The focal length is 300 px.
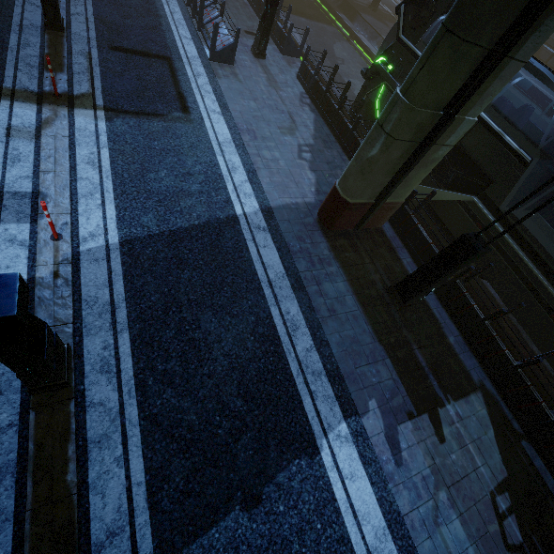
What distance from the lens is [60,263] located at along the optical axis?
18.2 ft

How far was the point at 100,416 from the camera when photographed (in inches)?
181

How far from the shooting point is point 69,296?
5308 millimetres

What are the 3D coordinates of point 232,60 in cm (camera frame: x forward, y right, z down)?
(1183, -180, -871)

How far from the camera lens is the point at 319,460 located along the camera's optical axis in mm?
5328

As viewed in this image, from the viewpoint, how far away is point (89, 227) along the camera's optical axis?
20.2ft

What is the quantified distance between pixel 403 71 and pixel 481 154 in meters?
4.30

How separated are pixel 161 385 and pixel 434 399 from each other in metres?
5.75

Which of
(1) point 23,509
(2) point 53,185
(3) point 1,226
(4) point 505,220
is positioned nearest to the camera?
(1) point 23,509

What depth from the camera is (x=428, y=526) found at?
537 centimetres

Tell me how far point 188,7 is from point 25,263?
48.3 feet

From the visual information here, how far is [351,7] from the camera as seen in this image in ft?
79.4

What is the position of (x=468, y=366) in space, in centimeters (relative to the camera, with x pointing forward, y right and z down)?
(763, 474, 222)

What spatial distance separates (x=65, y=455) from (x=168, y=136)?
7.79 meters

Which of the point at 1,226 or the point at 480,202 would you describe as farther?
the point at 480,202

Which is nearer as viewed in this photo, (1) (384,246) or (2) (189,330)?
(2) (189,330)

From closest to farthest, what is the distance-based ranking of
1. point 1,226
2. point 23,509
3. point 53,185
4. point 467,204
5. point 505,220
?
point 23,509 < point 1,226 < point 53,185 < point 505,220 < point 467,204

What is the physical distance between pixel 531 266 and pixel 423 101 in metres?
5.11

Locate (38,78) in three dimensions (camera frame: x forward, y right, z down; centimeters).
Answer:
(798, -657, -546)

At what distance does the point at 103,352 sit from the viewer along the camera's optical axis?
16.6ft

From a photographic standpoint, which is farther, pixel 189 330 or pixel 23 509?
pixel 189 330

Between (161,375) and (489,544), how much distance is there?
657 cm

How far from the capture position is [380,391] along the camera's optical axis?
254 inches
